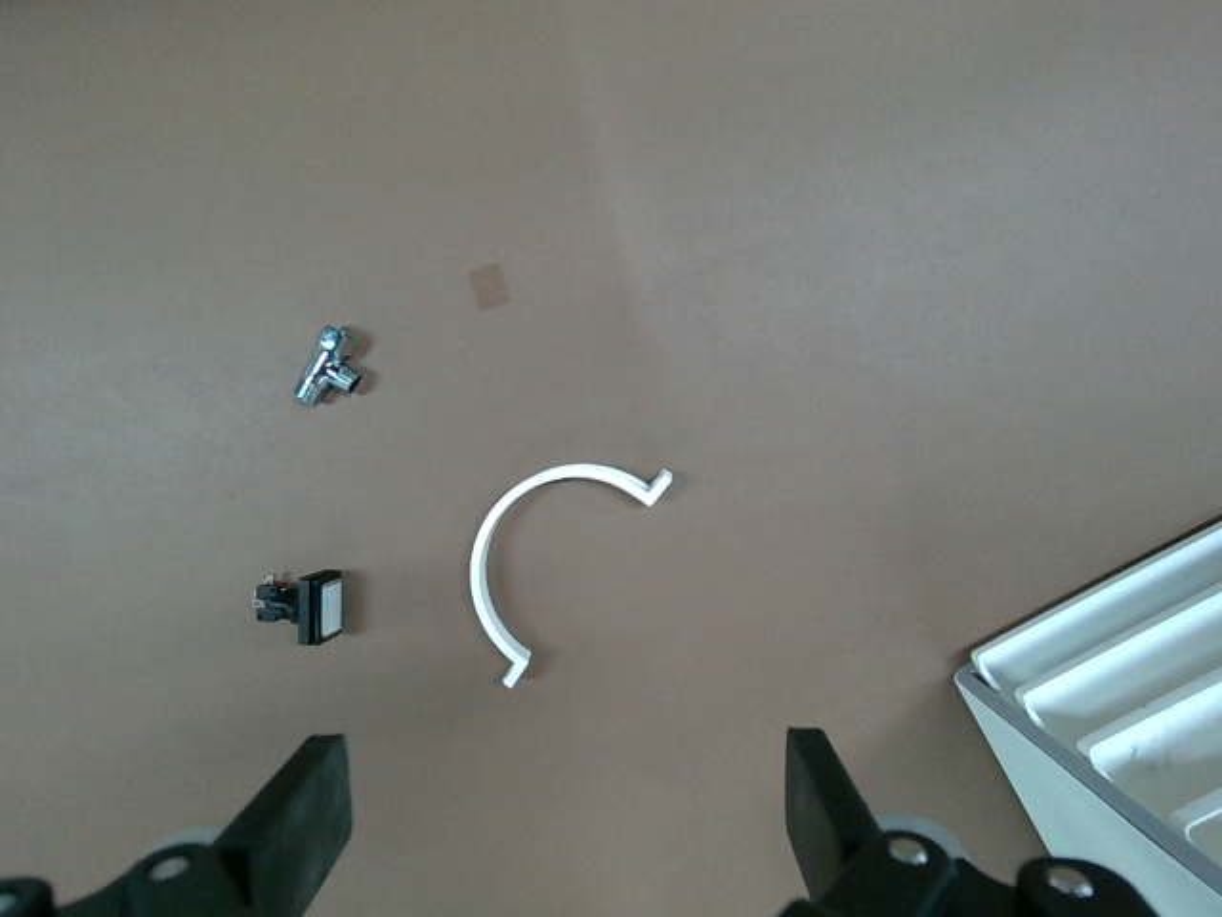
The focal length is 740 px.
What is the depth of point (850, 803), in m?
0.118
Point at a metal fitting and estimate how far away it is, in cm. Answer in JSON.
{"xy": [329, 371], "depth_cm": 53.4}
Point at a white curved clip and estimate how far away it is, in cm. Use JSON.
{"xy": [642, 491], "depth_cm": 53.4}
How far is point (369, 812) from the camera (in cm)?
57.3
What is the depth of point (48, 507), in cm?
55.7
